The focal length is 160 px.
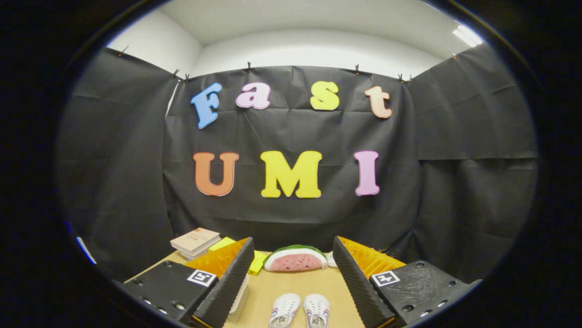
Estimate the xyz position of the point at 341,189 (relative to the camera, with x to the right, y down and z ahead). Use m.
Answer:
(0.284, 0.162, 0.885)

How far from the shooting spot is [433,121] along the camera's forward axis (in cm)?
70.1

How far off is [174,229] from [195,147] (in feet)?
2.442

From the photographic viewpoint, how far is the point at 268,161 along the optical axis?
3.043ft

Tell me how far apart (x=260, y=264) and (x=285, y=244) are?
29.2 centimetres

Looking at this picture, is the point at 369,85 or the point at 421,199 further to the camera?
the point at 369,85

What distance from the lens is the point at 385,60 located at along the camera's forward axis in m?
0.981

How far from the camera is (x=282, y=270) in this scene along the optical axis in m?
0.575

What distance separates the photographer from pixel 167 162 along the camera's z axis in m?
0.931

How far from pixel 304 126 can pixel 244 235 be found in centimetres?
84.1

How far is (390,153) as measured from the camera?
88.6 cm

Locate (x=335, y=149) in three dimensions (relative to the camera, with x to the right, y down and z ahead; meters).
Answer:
(0.256, -0.096, 0.910)

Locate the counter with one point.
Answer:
(295, 290)

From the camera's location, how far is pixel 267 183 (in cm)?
91.7

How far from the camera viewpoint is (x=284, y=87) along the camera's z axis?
975 mm

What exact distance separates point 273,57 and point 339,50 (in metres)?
0.571
